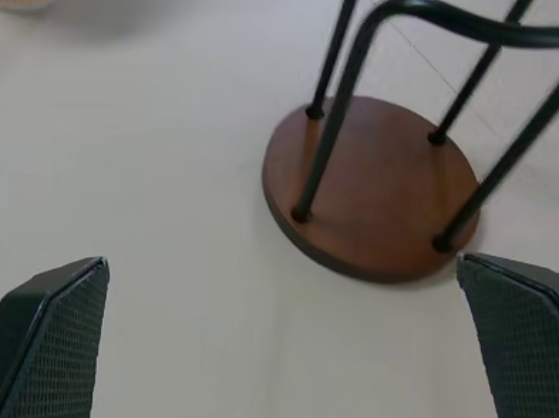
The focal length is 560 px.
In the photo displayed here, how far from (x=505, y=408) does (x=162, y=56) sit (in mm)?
250

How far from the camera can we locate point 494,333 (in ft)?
0.313

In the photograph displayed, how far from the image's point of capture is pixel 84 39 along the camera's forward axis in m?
0.290

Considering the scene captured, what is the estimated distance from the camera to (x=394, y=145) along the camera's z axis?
28.0cm

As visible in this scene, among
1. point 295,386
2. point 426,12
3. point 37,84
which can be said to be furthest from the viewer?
point 37,84

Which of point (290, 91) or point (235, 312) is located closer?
point (235, 312)

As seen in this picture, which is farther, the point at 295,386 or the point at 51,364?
the point at 295,386

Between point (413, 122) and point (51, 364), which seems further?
point (413, 122)

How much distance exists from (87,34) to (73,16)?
0.058ft

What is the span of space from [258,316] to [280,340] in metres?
0.013

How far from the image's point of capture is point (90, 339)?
0.089m

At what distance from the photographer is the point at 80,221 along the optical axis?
228mm

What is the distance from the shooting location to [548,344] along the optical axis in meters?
0.079

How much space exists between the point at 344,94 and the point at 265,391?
0.363 feet

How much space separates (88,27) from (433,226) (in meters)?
0.206

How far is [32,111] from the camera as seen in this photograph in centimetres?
25.7

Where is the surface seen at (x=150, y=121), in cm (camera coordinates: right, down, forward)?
(-6.2, -4.2, 26.5)

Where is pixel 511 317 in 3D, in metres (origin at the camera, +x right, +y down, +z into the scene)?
(0.035, 0.017, 0.090)

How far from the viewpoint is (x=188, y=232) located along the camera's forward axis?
23.6 centimetres

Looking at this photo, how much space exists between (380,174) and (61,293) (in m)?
0.207

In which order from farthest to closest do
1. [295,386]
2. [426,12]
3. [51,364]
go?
[295,386], [426,12], [51,364]

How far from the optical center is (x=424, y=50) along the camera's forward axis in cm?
33.0

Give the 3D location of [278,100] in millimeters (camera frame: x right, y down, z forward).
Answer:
(-1, -56, 289)
